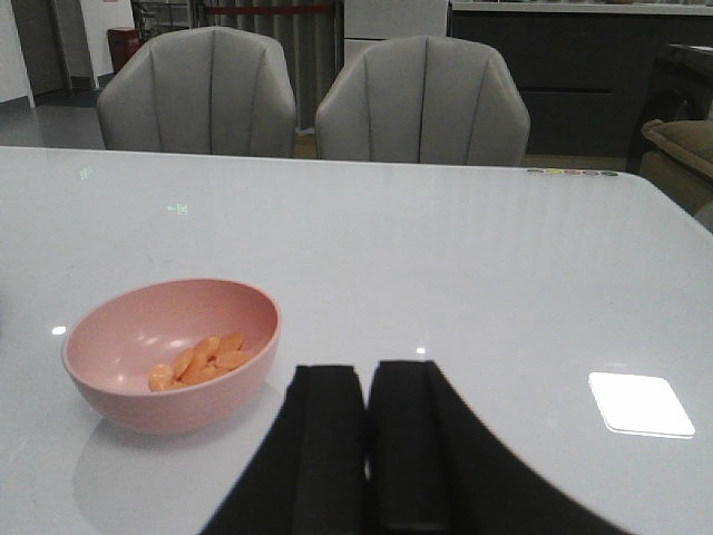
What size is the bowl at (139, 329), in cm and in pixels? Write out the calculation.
Physical size ≈ 12.5 cm
Opposite edges: (78, 388), (279, 321)
Size in the image = √((279 − 78)² + (388 − 321)²) = 212 px
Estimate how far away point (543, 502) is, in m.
0.074
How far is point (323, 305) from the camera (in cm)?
49.6
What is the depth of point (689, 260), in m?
0.594
